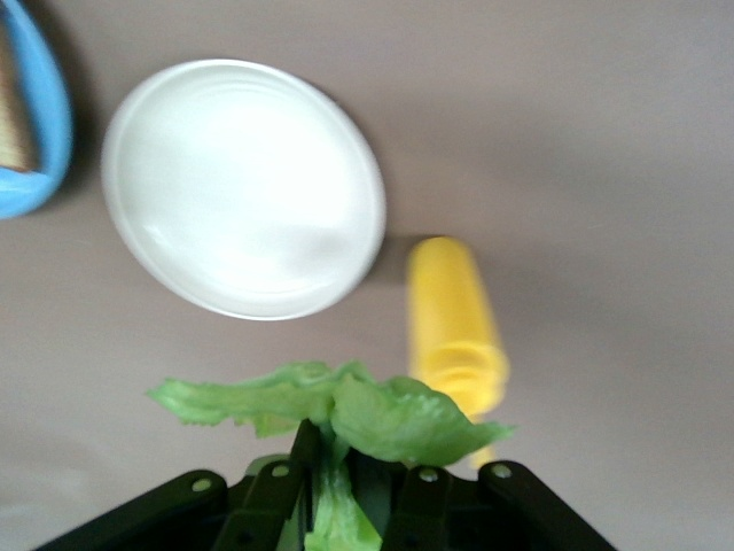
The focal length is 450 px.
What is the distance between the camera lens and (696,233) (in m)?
0.339

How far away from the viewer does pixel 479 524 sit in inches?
3.85

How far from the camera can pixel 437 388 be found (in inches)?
9.15

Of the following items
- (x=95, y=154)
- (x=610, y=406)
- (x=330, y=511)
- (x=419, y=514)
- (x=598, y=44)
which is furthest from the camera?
(x=610, y=406)

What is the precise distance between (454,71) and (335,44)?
0.263ft

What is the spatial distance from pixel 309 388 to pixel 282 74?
0.717 feet

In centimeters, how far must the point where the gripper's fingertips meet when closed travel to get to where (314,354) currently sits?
26.6

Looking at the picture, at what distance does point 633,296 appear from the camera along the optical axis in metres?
0.370

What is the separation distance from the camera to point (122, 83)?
307 mm

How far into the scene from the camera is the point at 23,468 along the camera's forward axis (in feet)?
1.794

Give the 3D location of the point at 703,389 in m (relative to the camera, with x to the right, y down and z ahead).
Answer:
(0.319, 0.107, 0.420)

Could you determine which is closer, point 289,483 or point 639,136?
point 289,483

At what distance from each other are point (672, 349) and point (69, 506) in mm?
740

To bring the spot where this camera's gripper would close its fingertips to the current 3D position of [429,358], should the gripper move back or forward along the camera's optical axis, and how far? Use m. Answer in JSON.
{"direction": "forward", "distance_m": 0.078}

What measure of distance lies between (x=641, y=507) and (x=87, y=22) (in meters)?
0.708

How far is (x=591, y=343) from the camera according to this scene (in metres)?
0.398

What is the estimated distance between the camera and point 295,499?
0.107m

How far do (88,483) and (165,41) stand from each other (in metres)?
0.542

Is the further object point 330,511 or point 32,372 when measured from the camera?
point 32,372

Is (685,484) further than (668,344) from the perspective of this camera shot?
Yes

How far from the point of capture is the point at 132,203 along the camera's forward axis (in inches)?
13.28

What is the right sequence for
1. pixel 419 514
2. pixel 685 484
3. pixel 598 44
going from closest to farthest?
1. pixel 419 514
2. pixel 598 44
3. pixel 685 484

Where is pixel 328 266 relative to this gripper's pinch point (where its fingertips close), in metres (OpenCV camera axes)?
(-0.022, -0.068, 0.193)

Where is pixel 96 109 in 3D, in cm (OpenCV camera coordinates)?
(-19.7, -12.1, 31.7)

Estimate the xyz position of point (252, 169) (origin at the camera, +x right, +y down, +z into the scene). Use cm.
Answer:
(-8.7, -8.0, 32.9)

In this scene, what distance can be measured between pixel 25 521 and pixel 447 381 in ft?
2.296

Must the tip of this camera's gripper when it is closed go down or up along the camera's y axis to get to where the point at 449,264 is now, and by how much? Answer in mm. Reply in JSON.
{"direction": "up", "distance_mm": 69}
